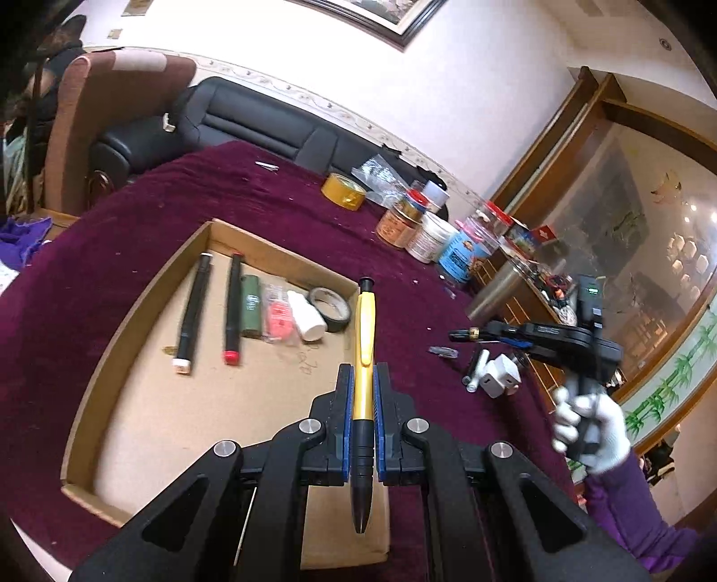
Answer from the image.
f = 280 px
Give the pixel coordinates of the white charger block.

x=500, y=378

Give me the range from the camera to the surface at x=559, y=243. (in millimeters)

1265

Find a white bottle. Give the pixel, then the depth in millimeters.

x=307, y=320, 268 mm

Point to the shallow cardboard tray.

x=135, y=314

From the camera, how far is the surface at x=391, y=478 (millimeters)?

64

